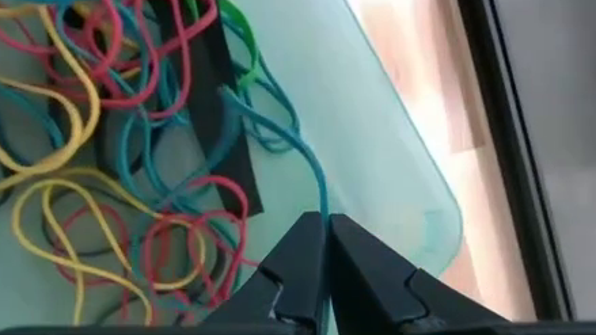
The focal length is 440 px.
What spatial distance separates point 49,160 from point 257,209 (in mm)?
84

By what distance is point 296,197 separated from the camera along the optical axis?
233 millimetres

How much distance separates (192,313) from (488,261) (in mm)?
211

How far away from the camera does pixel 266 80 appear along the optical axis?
229mm

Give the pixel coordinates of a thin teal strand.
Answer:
(314, 164)

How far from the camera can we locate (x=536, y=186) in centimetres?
31.9

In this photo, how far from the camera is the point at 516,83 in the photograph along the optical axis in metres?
0.329

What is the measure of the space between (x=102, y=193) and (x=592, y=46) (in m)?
2.538

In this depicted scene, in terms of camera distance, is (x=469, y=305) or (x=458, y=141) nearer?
(x=469, y=305)

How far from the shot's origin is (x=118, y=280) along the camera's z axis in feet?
0.573

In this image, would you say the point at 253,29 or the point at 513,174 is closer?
the point at 253,29

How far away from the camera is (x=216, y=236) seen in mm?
197

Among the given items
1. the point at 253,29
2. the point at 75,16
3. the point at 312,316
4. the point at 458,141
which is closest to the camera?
the point at 312,316

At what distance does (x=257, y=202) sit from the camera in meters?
0.196

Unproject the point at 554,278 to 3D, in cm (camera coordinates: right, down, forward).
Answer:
(18.4, 8.0, 31.8)

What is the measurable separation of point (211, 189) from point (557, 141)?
206.9cm

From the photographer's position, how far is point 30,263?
0.168m

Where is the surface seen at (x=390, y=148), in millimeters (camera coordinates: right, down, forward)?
(56, -12, 272)
